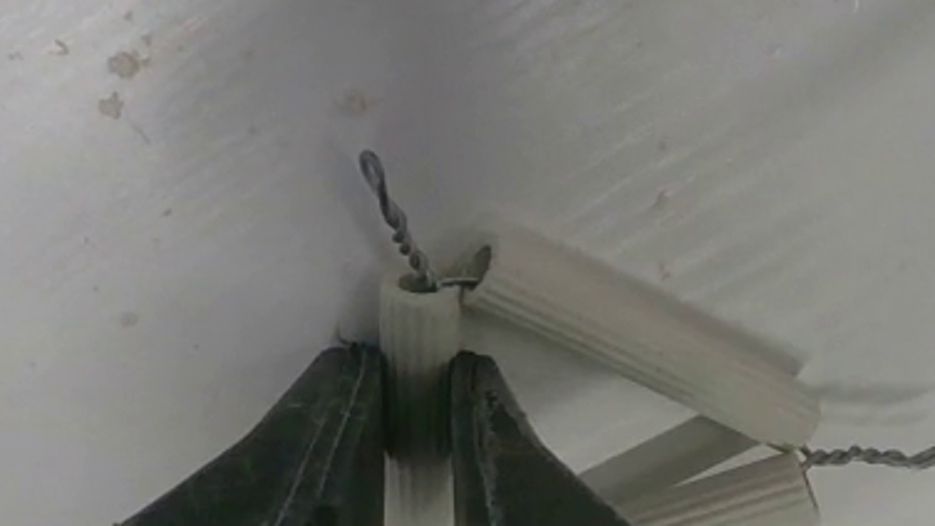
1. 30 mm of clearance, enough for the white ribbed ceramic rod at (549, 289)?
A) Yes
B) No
A)
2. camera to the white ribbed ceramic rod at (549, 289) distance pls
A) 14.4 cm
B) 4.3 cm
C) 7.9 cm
A)
